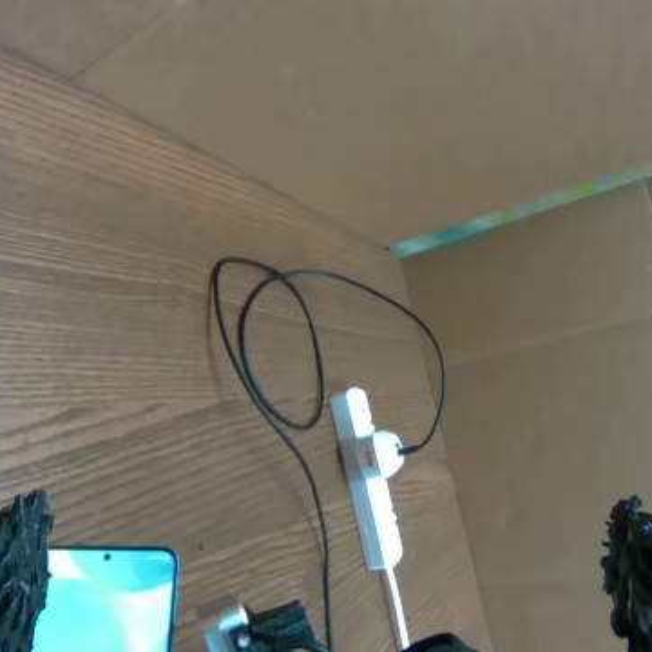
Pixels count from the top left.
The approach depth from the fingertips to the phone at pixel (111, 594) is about 17 centimeters.
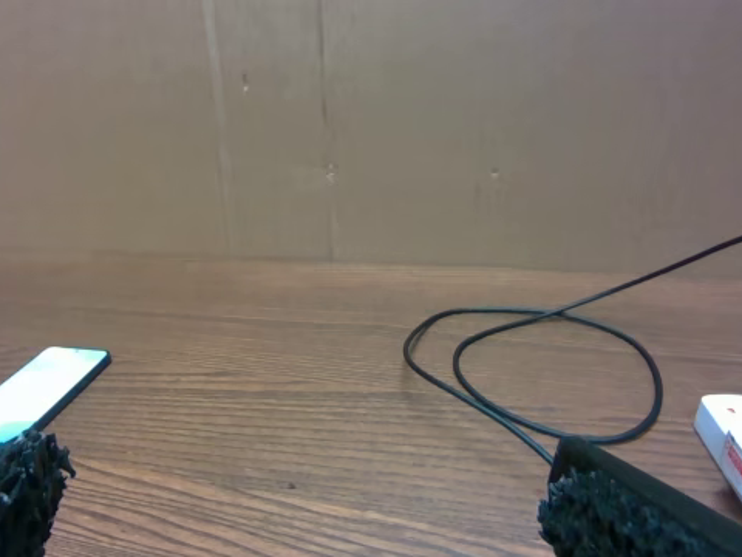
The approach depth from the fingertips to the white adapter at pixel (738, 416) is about 18 centimeters.
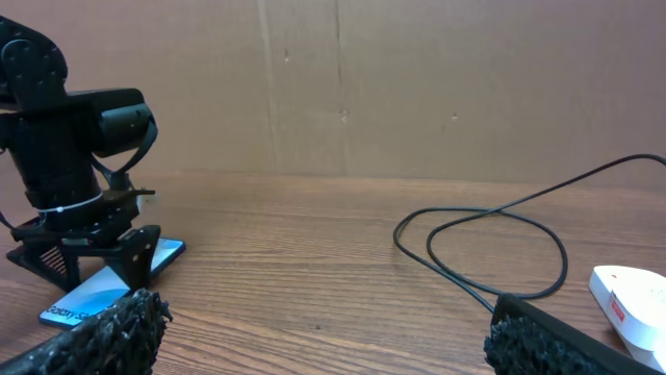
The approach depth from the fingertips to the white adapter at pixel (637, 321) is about 12 centimeters.
